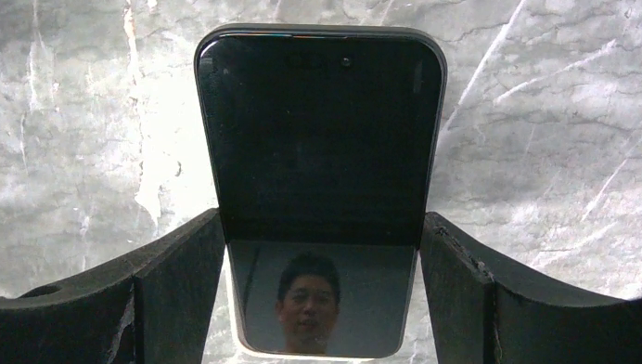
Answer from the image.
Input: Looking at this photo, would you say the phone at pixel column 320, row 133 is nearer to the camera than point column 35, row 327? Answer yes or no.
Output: No
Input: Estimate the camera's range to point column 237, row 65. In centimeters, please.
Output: 11.4
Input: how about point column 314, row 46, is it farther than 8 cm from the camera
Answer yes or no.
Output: Yes
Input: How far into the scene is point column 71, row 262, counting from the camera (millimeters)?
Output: 196
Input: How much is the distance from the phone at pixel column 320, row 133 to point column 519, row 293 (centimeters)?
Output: 7.1
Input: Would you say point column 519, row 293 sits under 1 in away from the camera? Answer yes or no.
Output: No
